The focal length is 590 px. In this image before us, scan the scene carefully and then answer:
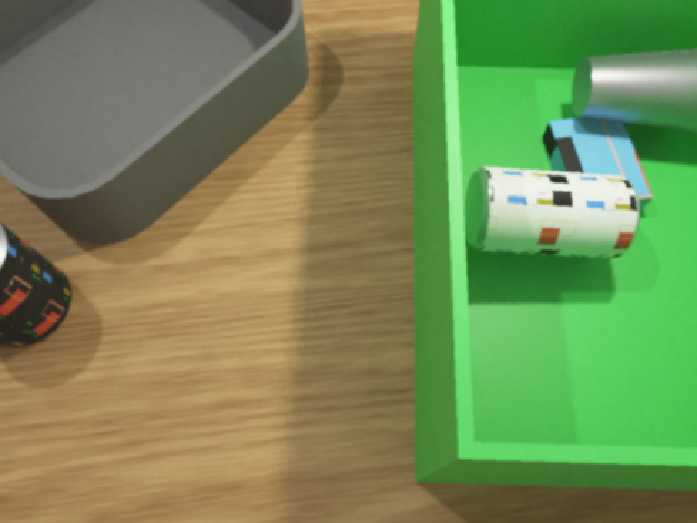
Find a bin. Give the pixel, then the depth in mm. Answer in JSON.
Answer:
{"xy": [109, 59], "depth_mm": 604}

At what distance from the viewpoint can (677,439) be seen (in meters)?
0.452

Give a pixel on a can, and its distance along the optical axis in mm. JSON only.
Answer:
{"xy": [550, 213], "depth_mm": 433}

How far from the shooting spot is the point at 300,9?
51.7 cm

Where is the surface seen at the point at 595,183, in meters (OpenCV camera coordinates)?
(0.189, -0.061, 0.444)

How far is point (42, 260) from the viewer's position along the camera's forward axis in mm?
468

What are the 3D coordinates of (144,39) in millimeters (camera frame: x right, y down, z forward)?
(-212, -234, 614)

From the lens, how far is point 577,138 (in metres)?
0.525

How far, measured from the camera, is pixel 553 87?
580 mm

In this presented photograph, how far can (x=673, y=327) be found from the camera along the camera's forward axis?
1.592 ft

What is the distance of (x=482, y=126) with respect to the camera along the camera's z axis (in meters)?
0.564

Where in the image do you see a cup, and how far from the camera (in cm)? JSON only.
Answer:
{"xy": [652, 89], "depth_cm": 48.0}

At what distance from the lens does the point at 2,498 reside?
1.489 ft
